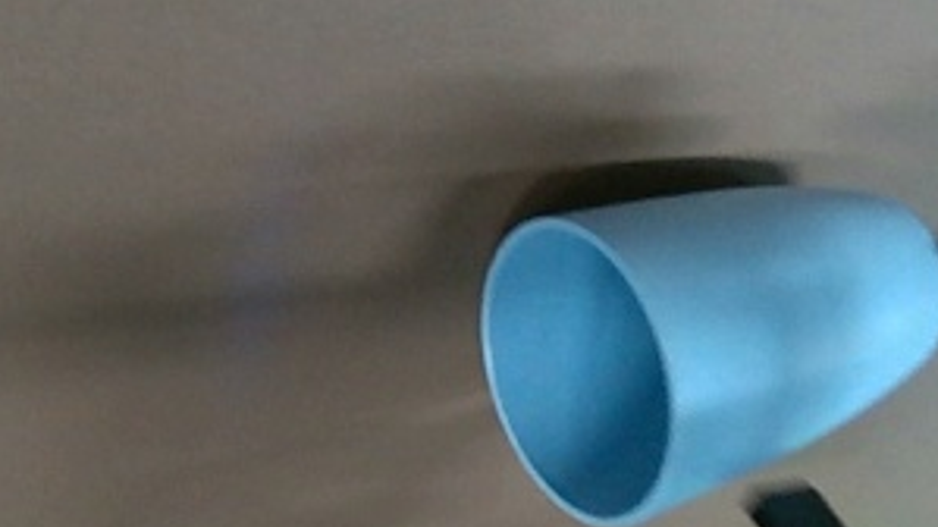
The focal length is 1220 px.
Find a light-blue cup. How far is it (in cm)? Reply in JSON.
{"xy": [676, 340], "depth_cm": 25.5}
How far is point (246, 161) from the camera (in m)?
0.27
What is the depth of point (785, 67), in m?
0.31
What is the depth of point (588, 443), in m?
0.31
